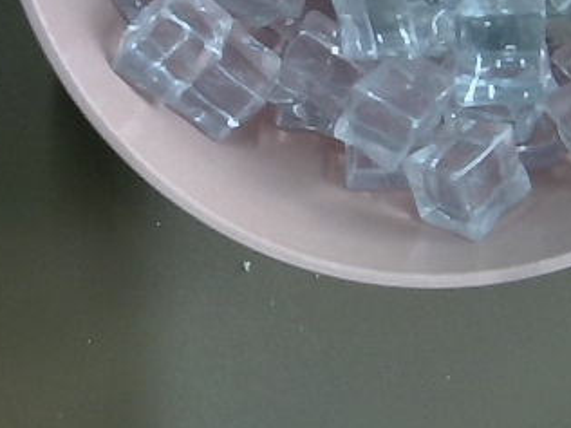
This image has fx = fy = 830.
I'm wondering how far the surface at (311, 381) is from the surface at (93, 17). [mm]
166 mm
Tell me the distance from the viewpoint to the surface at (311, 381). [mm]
319 mm
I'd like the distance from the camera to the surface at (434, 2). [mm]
201 mm
